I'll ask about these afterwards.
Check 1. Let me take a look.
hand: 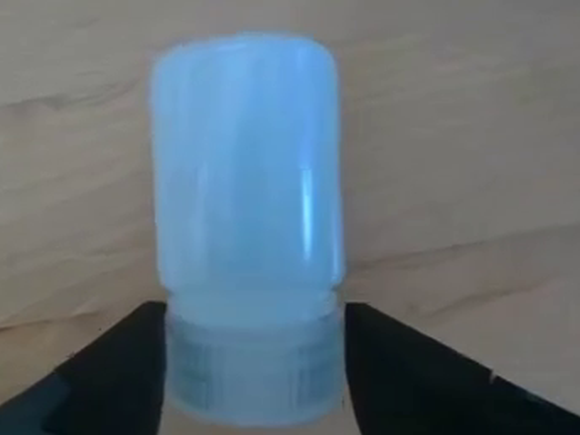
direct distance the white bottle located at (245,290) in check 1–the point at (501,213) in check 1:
0.063 m
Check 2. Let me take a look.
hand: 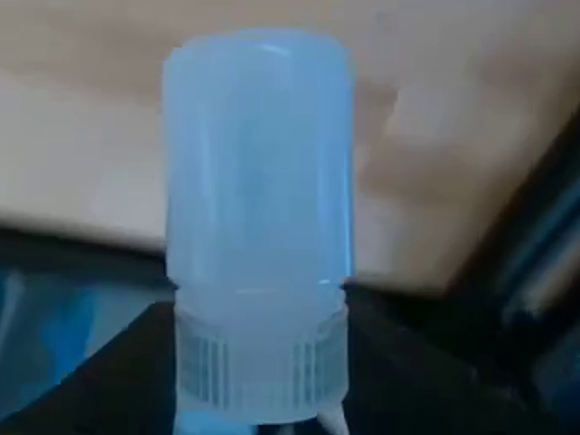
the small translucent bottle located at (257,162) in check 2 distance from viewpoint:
0.088 m
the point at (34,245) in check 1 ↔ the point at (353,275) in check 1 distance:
0.070 m
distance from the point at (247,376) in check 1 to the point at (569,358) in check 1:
0.075 m
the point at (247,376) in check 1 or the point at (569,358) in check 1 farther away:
the point at (569,358) in check 1
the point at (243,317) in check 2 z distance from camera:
0.089 m
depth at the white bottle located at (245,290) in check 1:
0.095 m
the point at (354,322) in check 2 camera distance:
0.096 m
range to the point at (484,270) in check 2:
0.257 m
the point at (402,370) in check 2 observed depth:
0.079 m
